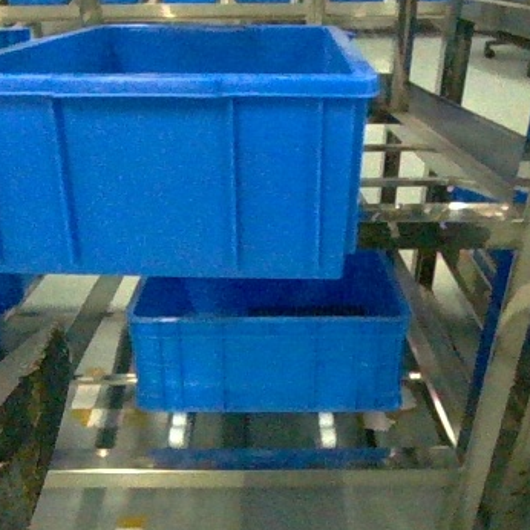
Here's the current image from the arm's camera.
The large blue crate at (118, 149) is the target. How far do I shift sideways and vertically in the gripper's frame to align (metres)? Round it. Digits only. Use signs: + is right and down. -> (-0.13, 0.13)
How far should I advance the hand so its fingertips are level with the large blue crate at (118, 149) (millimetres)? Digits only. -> 358
